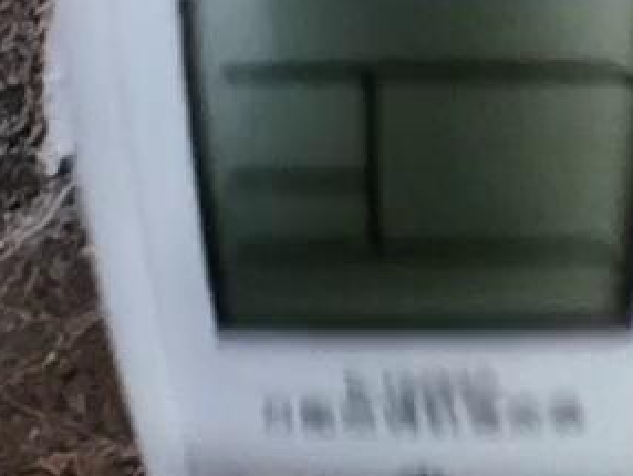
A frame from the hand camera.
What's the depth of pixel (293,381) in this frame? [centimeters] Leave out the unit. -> 5.7
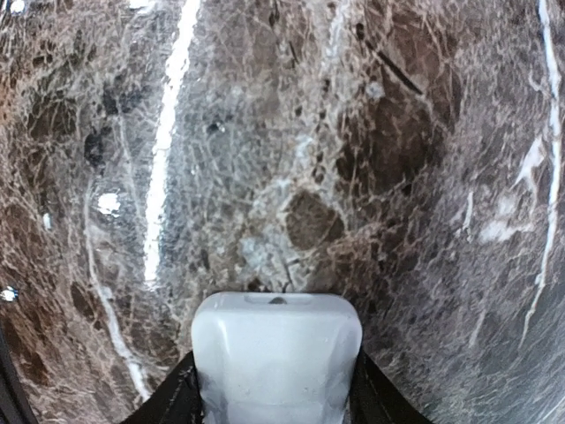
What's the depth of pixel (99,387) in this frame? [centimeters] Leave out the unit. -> 10.2
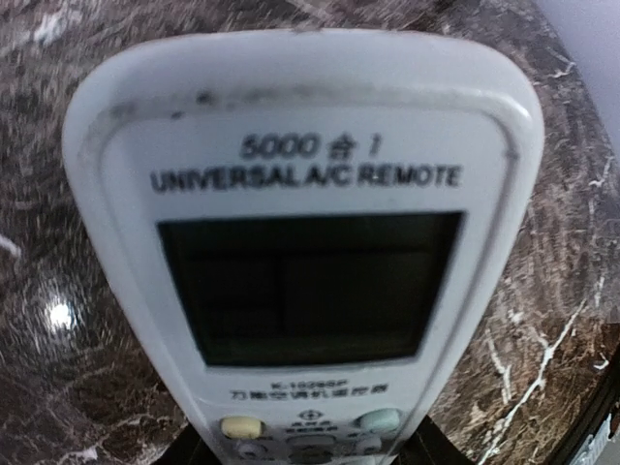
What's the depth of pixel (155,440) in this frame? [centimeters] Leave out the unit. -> 6.3
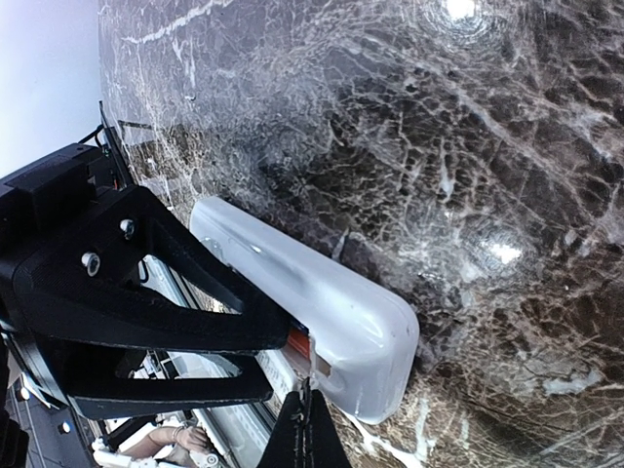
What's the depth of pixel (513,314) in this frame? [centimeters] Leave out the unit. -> 6.4
